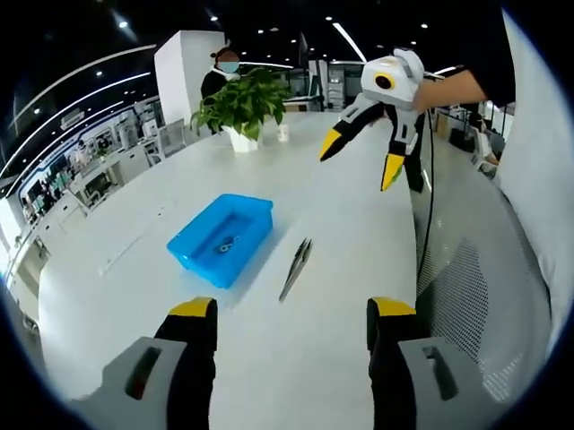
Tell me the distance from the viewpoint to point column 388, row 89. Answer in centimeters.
17.8 centimeters or so.
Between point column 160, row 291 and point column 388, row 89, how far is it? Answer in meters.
Approximately 0.456 meters.
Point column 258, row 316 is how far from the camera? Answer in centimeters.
That's 21.9 centimeters.
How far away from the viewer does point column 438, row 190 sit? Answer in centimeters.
177.6 centimeters.
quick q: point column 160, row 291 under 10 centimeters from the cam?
No.
